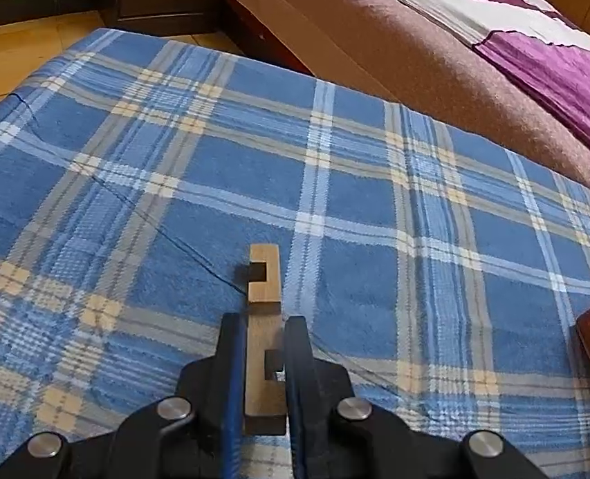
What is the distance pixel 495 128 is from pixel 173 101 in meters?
0.67

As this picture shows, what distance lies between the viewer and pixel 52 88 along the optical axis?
194mm

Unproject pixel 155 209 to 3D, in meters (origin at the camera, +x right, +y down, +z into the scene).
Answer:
(-0.058, -0.012, 0.169)

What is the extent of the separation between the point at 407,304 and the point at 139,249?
0.361 feet

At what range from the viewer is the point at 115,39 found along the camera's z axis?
0.25 metres

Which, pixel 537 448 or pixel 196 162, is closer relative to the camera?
pixel 537 448

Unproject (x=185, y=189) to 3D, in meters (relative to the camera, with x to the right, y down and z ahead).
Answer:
(-0.048, -0.021, 0.180)

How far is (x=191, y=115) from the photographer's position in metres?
0.21

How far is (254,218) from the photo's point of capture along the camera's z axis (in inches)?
7.09

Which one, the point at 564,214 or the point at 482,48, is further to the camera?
the point at 482,48

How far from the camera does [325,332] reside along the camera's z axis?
15.5 cm

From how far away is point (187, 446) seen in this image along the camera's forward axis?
0.07m

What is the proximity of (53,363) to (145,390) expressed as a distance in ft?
0.10

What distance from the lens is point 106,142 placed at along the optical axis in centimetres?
18.5

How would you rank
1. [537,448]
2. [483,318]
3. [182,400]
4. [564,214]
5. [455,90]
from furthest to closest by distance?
[455,90] → [564,214] → [483,318] → [537,448] → [182,400]

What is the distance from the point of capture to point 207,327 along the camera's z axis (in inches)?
5.61

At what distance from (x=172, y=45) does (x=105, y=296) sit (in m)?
0.20

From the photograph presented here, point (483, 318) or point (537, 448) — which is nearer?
point (537, 448)

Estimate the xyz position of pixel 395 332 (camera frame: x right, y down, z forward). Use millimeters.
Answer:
(40, 37, 163)

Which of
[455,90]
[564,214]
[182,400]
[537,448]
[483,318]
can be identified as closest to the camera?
[182,400]

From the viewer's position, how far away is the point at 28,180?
0.514ft

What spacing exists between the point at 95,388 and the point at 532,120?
790 millimetres

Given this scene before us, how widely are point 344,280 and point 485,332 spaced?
0.07m
